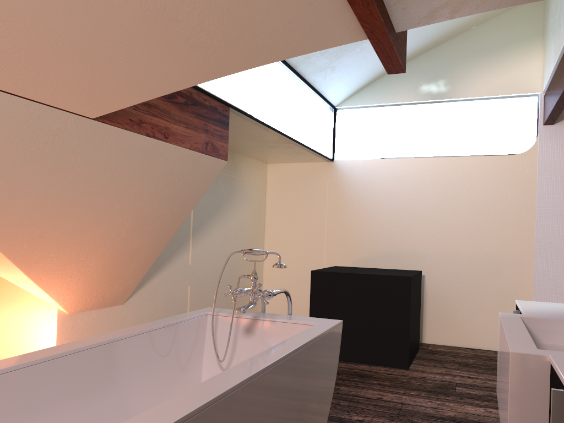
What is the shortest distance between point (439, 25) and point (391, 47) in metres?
2.64

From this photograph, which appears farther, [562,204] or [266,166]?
[266,166]

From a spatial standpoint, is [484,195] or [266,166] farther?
[266,166]

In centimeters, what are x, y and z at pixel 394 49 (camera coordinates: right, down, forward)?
(57, -92, 248)

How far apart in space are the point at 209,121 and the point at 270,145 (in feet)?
5.31

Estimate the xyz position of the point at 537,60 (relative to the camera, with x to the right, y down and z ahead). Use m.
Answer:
(2.48, -1.66, 4.74)

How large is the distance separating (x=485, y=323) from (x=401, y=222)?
129 cm

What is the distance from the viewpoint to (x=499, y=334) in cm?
159

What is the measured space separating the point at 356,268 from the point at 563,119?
2.40m

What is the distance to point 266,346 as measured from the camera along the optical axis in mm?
2504

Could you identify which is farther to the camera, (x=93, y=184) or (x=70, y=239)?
(x=70, y=239)

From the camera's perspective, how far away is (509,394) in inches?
42.9

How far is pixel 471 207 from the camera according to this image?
4884mm

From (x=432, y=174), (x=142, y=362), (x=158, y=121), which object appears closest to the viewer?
(x=142, y=362)

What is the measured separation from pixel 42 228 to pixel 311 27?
1.54 metres

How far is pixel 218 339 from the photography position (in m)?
2.61

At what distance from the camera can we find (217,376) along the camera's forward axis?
1.49 m

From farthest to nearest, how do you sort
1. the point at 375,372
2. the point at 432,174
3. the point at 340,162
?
the point at 340,162, the point at 432,174, the point at 375,372

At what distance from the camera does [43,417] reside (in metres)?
1.65

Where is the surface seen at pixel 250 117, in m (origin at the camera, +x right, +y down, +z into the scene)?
(-0.23, -0.81, 3.47)

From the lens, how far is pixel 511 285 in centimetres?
474

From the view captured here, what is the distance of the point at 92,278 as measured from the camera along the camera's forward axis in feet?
9.59

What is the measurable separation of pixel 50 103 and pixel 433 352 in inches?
157
